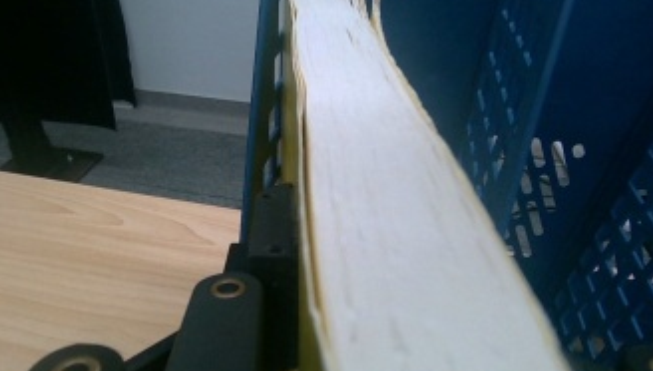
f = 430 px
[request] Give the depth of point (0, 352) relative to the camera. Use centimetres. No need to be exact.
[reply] It's about 26 centimetres away.
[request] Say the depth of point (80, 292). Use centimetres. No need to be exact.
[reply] 30 centimetres.
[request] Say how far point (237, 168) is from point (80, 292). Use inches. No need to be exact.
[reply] About 50 inches apart.
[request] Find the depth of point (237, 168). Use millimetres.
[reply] It's 1549 millimetres away.
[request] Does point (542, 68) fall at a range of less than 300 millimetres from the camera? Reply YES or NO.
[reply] YES
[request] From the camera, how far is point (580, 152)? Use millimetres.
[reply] Close to 244 millimetres.
